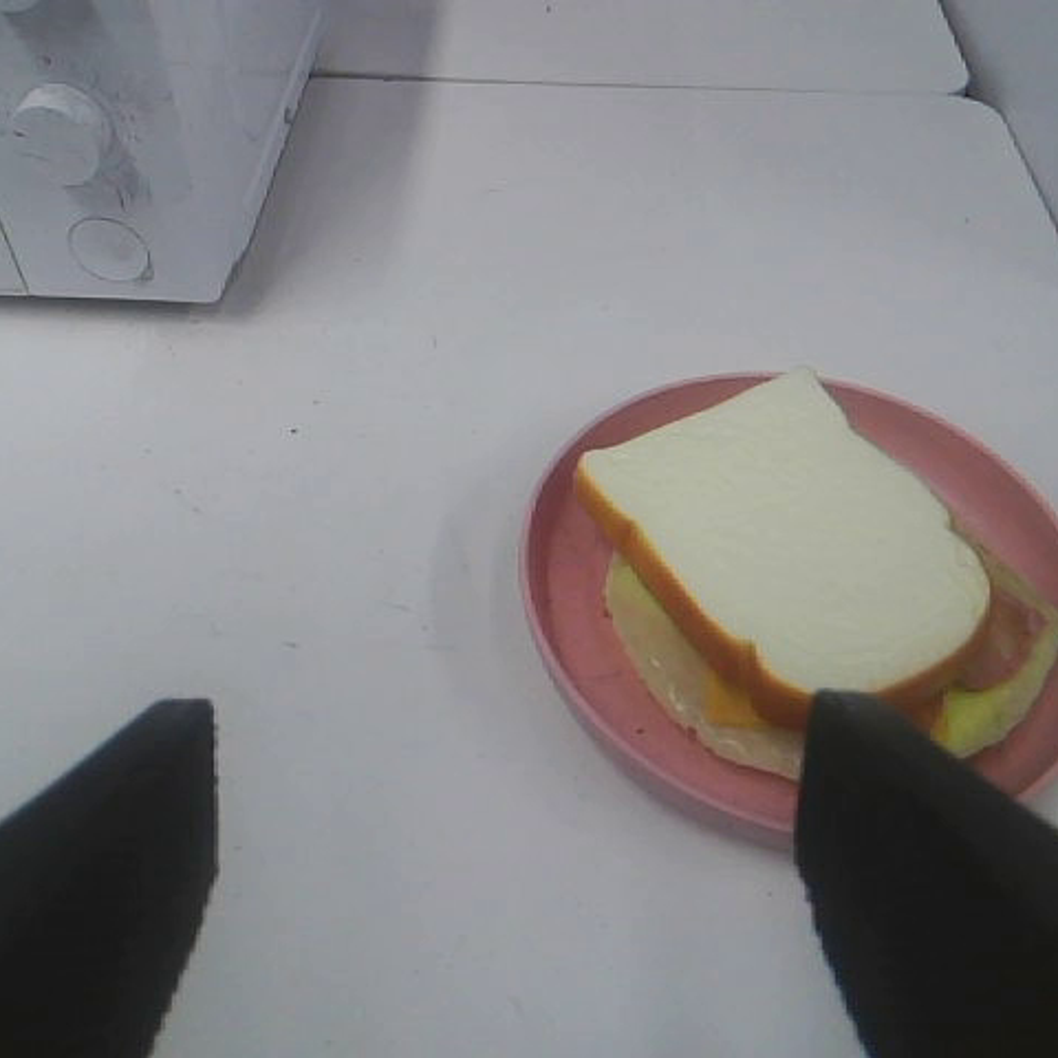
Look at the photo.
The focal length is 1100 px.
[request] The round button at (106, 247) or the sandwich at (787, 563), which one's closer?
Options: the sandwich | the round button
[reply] the sandwich
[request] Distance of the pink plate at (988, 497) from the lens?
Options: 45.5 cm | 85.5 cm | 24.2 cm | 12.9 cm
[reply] 45.5 cm
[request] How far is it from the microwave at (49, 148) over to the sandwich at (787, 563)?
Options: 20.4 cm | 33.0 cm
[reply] 33.0 cm
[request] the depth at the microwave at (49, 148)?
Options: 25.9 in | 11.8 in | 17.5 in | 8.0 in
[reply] 17.5 in
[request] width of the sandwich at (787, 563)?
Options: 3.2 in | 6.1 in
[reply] 6.1 in
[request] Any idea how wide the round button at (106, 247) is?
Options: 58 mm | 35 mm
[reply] 35 mm
